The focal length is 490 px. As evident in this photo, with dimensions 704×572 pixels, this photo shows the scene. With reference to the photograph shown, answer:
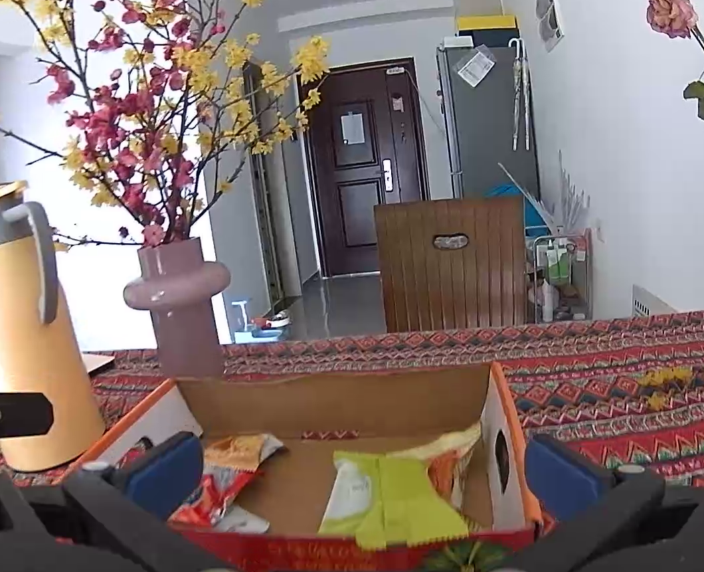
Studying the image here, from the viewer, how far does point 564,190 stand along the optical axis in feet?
7.688

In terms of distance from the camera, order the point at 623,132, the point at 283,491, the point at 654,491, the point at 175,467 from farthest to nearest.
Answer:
1. the point at 623,132
2. the point at 283,491
3. the point at 175,467
4. the point at 654,491

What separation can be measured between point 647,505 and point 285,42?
4.976 metres

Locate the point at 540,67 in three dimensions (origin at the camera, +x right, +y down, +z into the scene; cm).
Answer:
(106.0, -126.7, 248.6)

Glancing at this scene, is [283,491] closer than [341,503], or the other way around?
[341,503]

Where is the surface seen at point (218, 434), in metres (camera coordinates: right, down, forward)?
(-0.143, 0.156, 0.497)

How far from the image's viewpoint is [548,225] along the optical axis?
2.267 m

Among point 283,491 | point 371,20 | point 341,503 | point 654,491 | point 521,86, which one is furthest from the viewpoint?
point 371,20

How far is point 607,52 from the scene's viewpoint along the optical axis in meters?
1.429

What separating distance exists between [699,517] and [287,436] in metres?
0.456

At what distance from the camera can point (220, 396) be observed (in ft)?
1.600

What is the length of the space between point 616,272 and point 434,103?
3.214 metres

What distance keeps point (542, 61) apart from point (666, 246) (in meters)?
1.654

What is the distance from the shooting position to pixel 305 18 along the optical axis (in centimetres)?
425.7

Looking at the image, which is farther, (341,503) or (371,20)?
(371,20)

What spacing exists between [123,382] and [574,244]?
1918 millimetres

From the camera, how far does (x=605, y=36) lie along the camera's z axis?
1411 mm

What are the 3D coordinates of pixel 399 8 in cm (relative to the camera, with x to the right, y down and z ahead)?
(42.3, -260.7, 409.0)

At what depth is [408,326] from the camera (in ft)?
4.358

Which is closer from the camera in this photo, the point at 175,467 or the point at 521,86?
the point at 175,467

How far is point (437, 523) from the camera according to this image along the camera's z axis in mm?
231

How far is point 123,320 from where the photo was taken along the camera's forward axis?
295.8 centimetres

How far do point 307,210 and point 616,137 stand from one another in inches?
141.61
